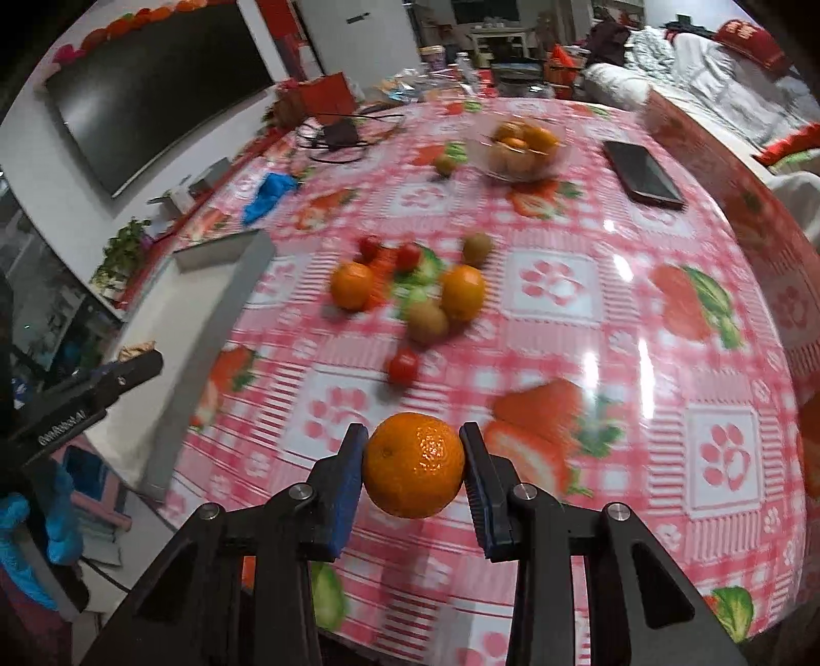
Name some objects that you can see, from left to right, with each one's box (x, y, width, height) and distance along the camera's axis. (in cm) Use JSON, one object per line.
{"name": "white gray tray", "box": [87, 230, 187, 271], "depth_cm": 30.6}
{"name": "blue cloth", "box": [242, 173, 56, 53], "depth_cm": 39.1}
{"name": "red cherry tomato", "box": [358, 235, 23, 28], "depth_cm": 25.6}
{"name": "red cherry tomato", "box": [385, 347, 34, 40], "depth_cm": 17.9}
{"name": "red cherry tomato", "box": [396, 242, 25, 31], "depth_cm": 23.4}
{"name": "brown kiwi fruit", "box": [462, 232, 32, 36], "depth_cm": 21.7}
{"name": "clear glass bowl", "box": [463, 112, 107, 70], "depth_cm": 26.6}
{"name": "black smartphone", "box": [603, 141, 81, 68], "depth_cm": 24.5}

